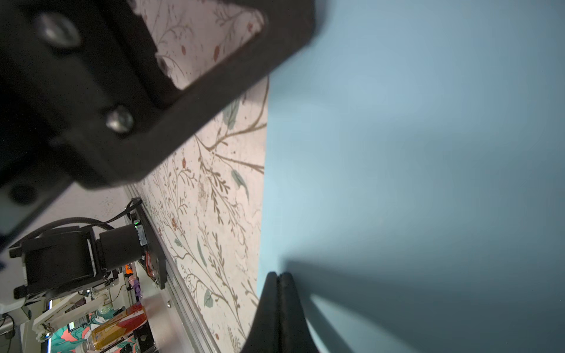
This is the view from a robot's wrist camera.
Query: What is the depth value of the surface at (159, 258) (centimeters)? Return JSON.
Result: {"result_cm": 29.8}
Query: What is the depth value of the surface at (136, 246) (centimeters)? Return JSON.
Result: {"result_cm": 33.2}
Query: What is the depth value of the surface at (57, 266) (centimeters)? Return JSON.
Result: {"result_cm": 26.0}
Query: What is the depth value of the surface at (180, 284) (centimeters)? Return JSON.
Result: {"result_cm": 25.8}
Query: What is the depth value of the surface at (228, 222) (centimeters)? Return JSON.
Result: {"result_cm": 13.3}
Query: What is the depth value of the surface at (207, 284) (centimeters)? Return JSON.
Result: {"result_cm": 18.3}
